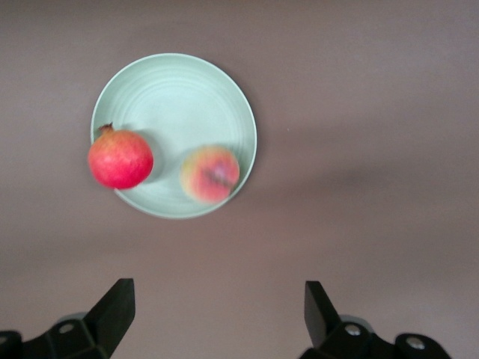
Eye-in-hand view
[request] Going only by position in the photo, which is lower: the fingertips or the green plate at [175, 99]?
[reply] In the photo, the fingertips appear lower than the green plate at [175, 99].
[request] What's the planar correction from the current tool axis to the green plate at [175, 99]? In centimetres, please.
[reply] Shift 8.0 cm left and 14.6 cm up.
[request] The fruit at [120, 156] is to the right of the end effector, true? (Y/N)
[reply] N
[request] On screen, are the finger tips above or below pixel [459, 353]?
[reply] In the image, the finger tips are above pixel [459, 353].
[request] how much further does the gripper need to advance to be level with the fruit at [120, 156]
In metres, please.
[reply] Approximately 0.205 m.
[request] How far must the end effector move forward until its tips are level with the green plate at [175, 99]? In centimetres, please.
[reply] About 26.5 cm.
